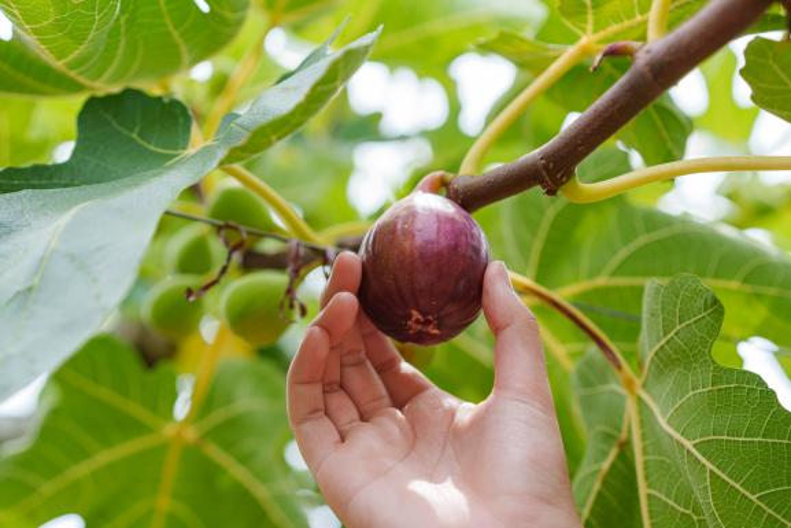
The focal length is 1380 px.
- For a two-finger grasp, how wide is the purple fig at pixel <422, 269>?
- ~5.4 cm
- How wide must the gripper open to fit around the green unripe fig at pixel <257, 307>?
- ~3.3 cm
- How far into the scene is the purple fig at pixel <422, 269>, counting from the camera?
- ~49.4 cm
